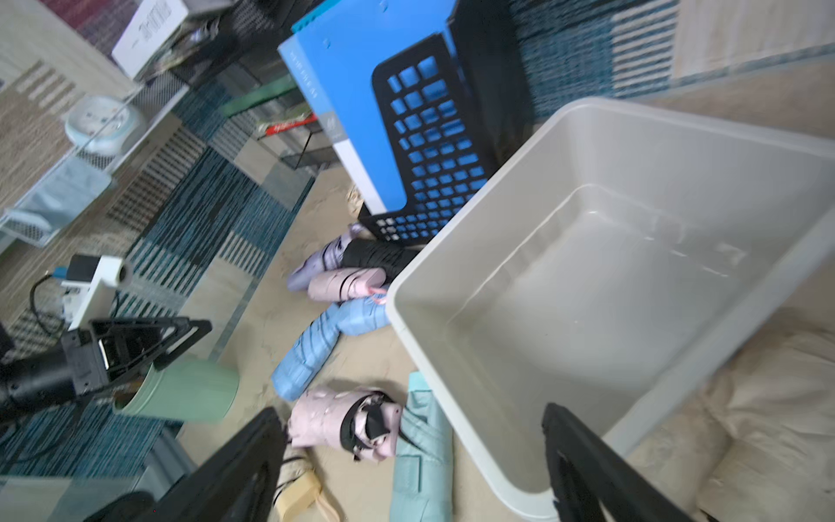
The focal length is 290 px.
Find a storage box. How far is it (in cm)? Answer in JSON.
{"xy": [642, 234], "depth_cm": 34.7}
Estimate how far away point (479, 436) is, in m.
0.206
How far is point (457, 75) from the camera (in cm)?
26.4
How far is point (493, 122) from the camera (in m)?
0.323
